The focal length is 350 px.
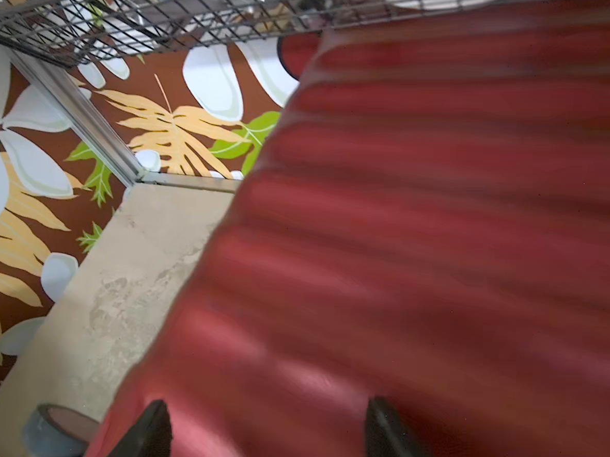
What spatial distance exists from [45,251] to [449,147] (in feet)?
2.029

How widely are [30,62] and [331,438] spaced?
1.977ft

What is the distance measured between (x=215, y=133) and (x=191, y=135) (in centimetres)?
5.0

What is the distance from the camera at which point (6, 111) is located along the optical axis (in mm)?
449

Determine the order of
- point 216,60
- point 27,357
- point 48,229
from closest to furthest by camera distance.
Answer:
point 216,60, point 27,357, point 48,229

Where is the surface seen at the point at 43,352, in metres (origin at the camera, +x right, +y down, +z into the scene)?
(-0.349, 0.153, 0.427)

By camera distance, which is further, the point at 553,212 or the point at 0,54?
the point at 0,54

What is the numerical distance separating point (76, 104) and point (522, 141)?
24.02 inches

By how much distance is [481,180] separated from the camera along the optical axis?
0.134 meters

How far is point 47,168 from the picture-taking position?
513 mm

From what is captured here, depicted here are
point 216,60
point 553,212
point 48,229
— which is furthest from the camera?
point 48,229

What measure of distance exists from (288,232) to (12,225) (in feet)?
1.785

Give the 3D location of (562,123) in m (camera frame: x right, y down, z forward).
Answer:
(0.090, -0.035, 0.135)

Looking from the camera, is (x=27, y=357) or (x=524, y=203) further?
(x=27, y=357)

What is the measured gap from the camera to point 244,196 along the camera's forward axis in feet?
0.569

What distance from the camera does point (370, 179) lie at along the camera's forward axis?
0.488ft

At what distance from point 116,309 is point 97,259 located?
0.101 m

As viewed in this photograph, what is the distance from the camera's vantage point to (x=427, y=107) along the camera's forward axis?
0.157 metres

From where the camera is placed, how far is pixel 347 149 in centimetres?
16.1

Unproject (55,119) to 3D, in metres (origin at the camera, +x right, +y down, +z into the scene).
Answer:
(-0.405, -0.165, 0.514)

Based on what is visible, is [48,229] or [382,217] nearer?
[382,217]

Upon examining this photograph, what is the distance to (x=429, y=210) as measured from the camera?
0.134 m

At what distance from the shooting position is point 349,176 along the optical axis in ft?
0.503
